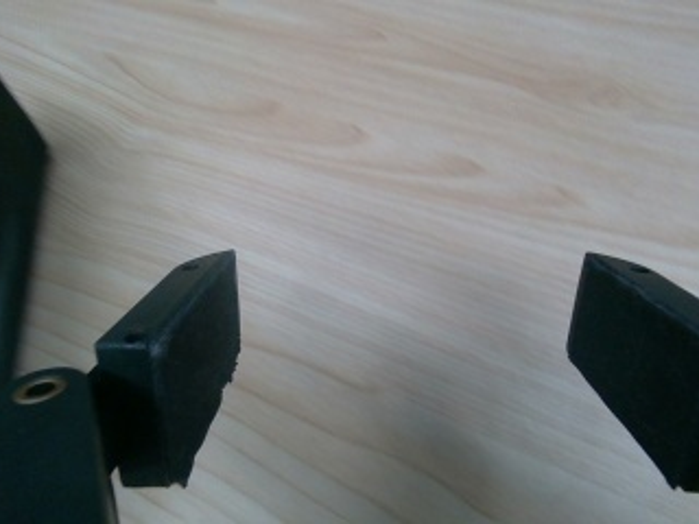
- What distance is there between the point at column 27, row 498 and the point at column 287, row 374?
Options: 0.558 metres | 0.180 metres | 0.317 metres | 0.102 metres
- 0.102 metres
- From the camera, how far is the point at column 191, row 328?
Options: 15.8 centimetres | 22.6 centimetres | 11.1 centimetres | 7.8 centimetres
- 7.8 centimetres
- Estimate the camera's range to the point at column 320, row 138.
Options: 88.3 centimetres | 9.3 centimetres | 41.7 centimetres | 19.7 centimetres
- 19.7 centimetres
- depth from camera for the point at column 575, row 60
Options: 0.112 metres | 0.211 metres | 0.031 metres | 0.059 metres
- 0.211 metres
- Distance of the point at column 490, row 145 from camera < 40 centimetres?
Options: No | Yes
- Yes
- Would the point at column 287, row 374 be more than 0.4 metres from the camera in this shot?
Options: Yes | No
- No
